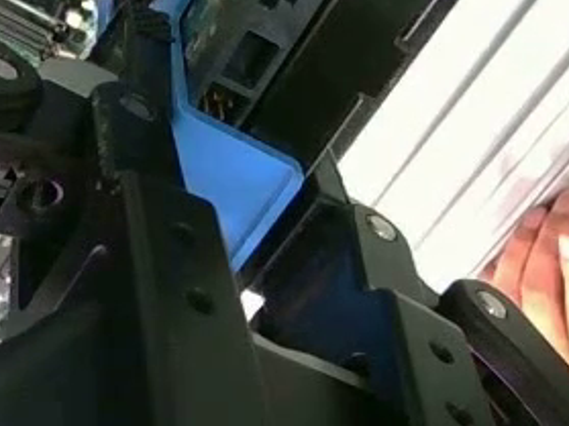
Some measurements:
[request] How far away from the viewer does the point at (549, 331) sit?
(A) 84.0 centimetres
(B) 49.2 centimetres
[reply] B
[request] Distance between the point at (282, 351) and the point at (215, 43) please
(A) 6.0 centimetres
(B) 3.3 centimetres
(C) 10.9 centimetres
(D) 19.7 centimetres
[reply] A
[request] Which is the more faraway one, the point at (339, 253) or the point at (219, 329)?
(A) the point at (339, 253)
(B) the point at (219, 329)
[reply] A
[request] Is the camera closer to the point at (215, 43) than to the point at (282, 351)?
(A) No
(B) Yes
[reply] A
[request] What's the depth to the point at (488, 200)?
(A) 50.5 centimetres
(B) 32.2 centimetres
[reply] A
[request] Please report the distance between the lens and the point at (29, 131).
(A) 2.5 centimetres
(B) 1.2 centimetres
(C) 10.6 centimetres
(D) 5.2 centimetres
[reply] C
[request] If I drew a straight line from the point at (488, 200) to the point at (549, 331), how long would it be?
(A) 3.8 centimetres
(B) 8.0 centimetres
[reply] B
